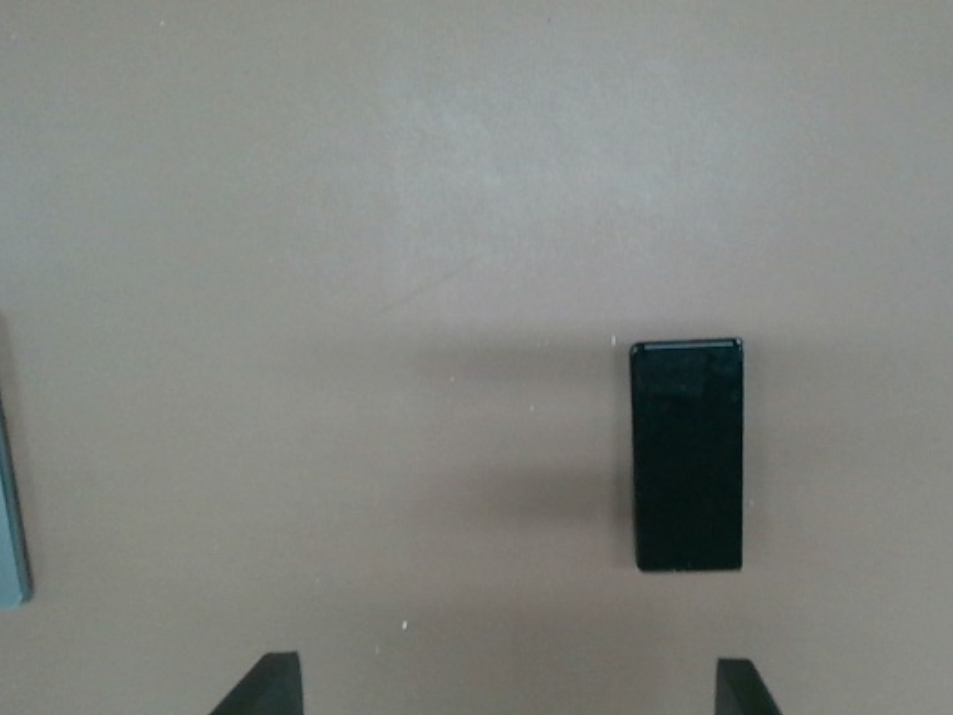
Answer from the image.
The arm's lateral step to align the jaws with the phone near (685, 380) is 92 millimeters right.
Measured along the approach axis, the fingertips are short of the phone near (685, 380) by 289 millimeters.
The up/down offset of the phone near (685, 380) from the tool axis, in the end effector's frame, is 51 millimeters up.
